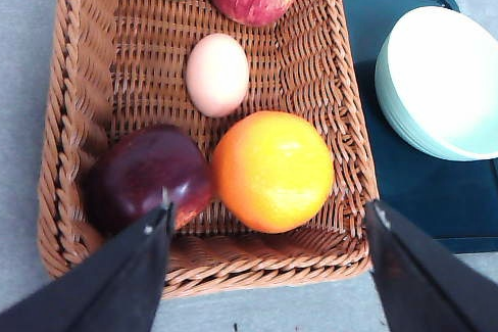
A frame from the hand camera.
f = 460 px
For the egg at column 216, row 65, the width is 4.2cm.
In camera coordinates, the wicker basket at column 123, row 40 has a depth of 33.1cm.
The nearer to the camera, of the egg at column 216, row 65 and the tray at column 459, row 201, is the egg.
